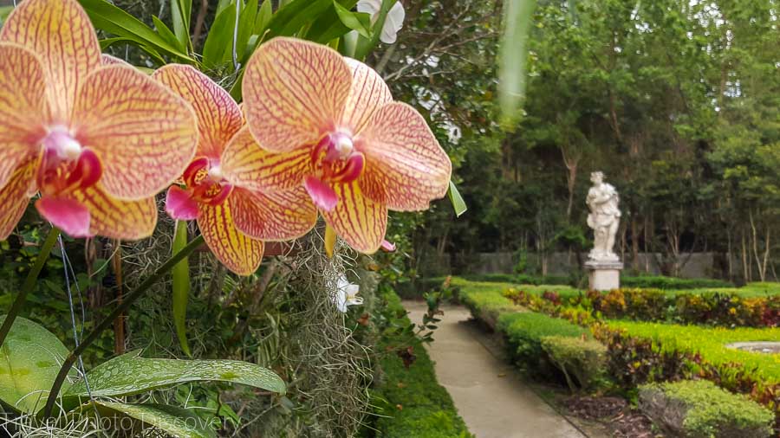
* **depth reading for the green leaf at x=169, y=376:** 48.4cm.
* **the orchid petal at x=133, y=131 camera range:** 33.3cm.
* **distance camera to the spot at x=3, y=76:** 32.3cm.
